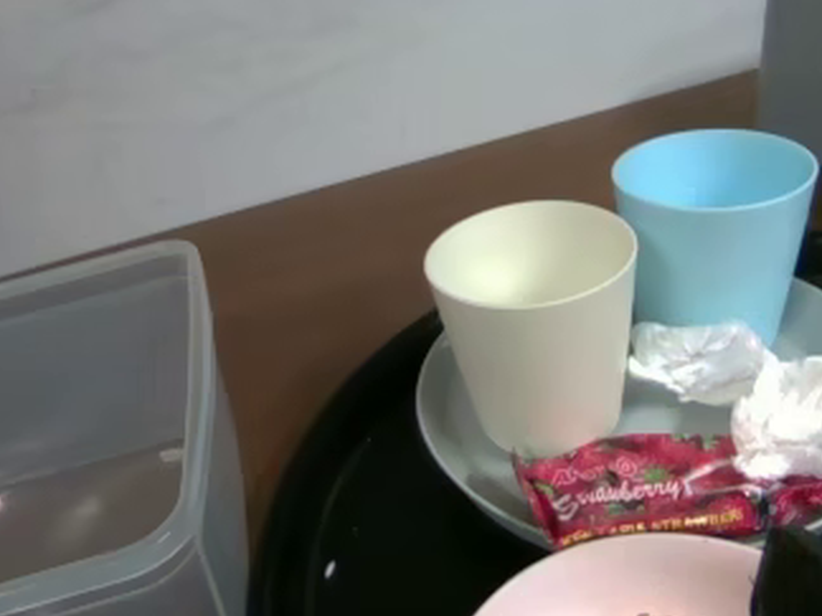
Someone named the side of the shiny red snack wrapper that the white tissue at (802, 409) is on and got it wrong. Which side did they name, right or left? Left
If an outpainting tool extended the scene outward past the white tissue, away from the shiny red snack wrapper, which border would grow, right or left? Right
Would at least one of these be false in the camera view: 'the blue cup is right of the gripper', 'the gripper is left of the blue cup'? No
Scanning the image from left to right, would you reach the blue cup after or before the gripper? After
